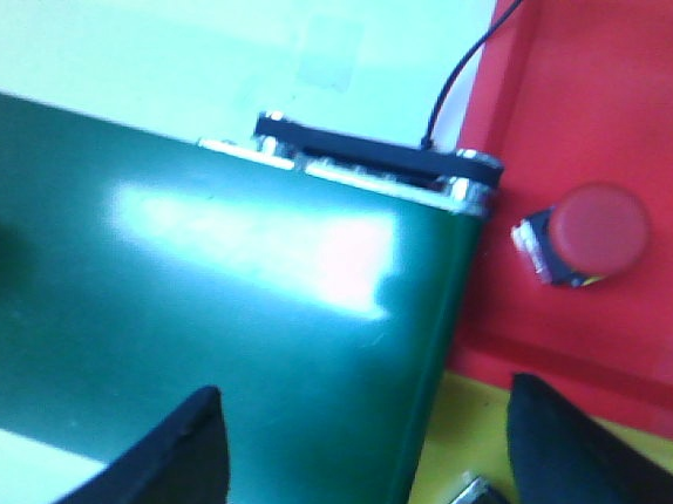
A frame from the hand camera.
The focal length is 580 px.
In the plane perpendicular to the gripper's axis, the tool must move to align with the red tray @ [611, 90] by 12.7 centimeters to the right and 5.1 centimeters up.
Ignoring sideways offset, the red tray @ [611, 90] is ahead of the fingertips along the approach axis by 22.1 centimeters.
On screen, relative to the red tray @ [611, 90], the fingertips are lower.
